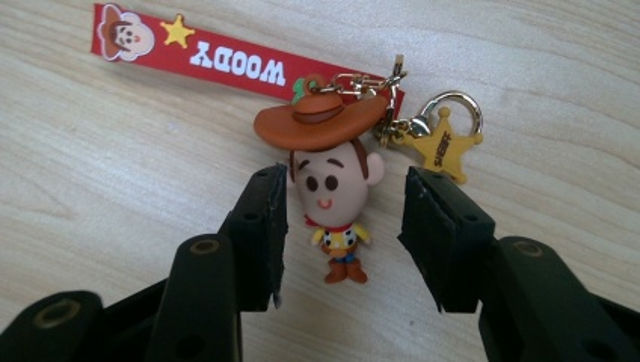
Point (586, 112): more than 70 mm from the lens or not? Reply YES or NO.
YES
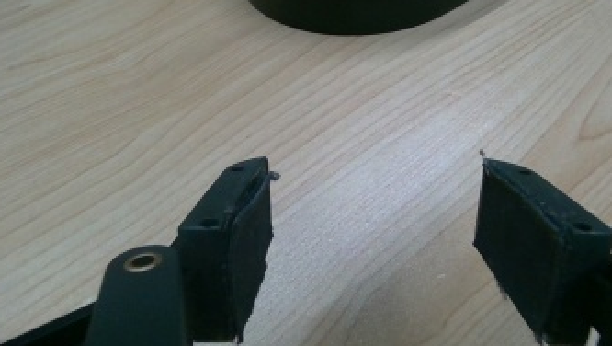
Point (153, 271): more than 100 mm from the lens or not? Reply YES or NO.
NO
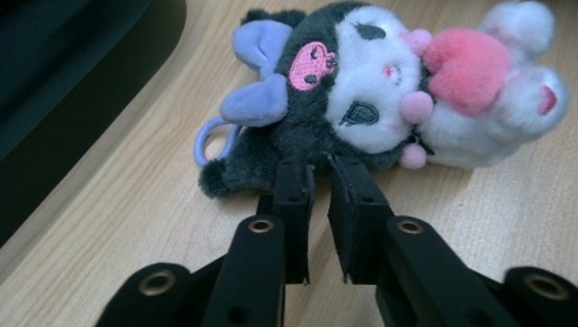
Point (318, 26): more than 200 mm from the lens or not? Reply YES or NO.
NO
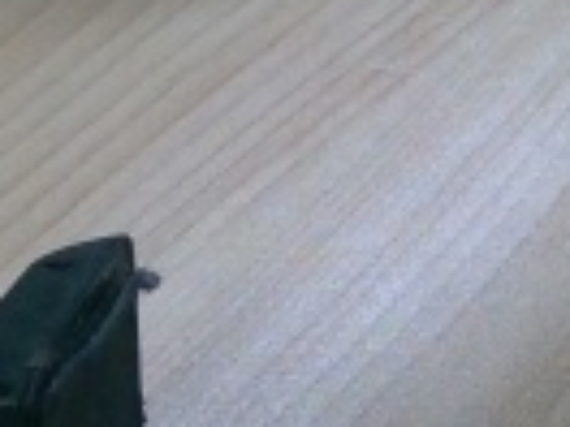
Point (36, 101): more than 350 mm from the lens or not? Reply YES or NO.
NO
